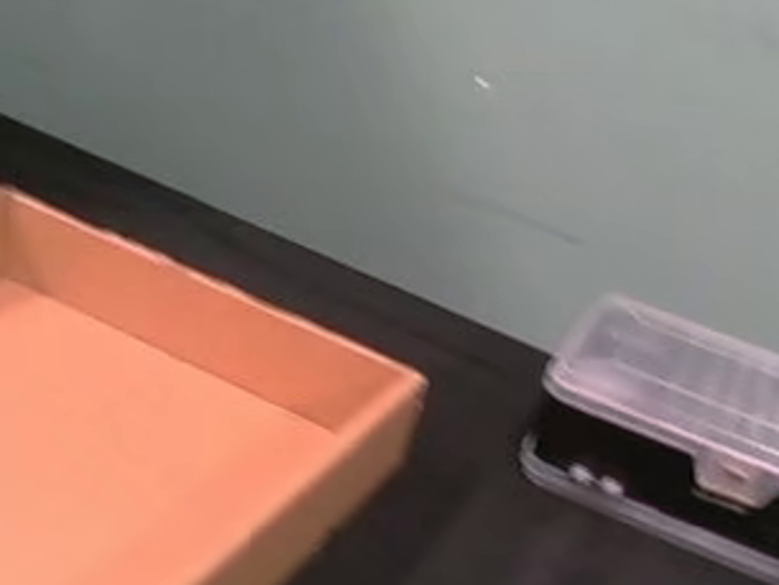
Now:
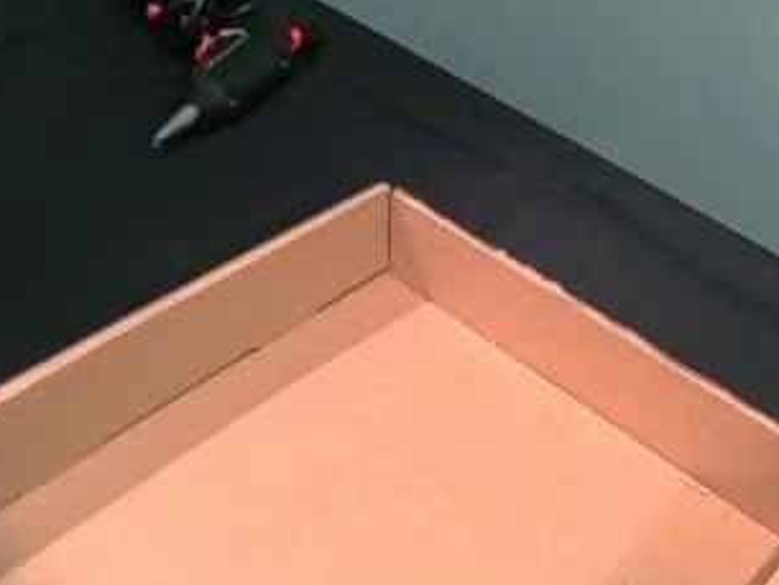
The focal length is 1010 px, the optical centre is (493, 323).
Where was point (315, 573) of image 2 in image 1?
out of view
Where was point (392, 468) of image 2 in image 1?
[6, 412]
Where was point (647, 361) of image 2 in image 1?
[243, 309]
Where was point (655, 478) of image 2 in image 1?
[257, 414]
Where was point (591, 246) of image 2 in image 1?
[200, 263]
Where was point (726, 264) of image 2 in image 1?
[320, 276]
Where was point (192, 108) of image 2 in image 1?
out of view
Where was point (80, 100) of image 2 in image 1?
out of view
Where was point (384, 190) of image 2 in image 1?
out of view
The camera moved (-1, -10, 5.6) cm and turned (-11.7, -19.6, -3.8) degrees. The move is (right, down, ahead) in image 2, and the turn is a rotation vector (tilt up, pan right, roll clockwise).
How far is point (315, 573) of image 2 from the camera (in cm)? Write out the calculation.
Same point in image 1: out of view, so can't triangulate
Depth ≈ 29.9 cm
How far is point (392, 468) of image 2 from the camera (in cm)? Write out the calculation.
Same point in image 1: (6, 412)
Lens distortion: small
Corrected for the turn = (6, 412) rotated by (11.7, 19.6, 3.8) degrees = (386, 186)
Shift in y = 186 − 468 = -282 px
Pixels from centre = 186 − 323 = -137 px
Depth = (focal length × move down − pixels from centre × move ahead) ÷ shift = (1010 × (-10) − (-137) × 5.6) ÷ (-282) = (-10100 − (-767.2)) ÷ (-282) = -9332.8 ÷ (-282) = 33.1 cm
